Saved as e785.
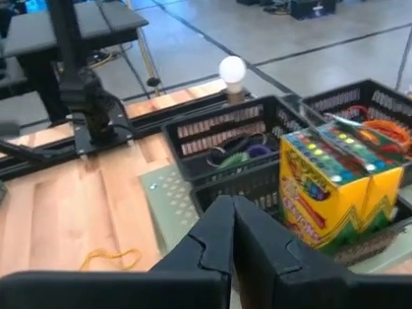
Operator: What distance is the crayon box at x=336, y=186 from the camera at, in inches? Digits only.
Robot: 8.3
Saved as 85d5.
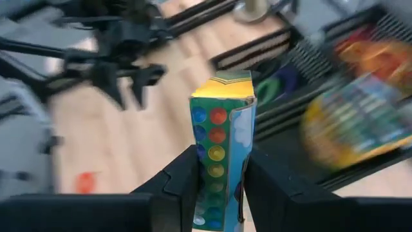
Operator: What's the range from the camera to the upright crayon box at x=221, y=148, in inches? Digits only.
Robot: 3.3
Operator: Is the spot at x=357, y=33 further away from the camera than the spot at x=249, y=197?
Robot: yes
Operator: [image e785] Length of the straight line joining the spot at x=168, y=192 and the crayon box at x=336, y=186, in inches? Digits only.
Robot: 8.1
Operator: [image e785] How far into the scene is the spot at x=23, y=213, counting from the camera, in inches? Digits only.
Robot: 23.2
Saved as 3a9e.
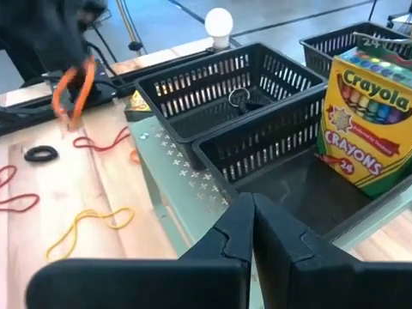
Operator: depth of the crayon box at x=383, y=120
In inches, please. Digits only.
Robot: 6.9
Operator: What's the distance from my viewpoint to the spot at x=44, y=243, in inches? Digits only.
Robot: 15.6
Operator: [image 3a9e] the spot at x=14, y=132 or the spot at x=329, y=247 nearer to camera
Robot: spot at x=329, y=247
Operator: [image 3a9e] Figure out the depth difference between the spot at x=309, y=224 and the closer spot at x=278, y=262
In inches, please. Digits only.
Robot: 5.3
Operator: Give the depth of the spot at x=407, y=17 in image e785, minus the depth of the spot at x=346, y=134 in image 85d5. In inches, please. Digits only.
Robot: 137.3
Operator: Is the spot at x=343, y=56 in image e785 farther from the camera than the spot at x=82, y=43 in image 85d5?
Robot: yes
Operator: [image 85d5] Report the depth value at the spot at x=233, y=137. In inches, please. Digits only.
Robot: 3.2
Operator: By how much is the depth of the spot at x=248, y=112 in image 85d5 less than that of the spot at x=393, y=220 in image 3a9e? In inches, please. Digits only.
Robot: 11.0
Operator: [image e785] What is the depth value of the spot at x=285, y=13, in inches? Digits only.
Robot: 172.7
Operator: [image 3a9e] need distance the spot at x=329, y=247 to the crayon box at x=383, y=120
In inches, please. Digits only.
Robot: 5.9
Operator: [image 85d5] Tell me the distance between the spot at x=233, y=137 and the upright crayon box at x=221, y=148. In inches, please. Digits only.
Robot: 0.3
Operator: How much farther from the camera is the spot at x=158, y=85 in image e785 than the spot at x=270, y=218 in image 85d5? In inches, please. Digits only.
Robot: 51.8
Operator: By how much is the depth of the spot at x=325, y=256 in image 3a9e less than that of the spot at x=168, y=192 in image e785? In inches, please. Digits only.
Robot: 12.2
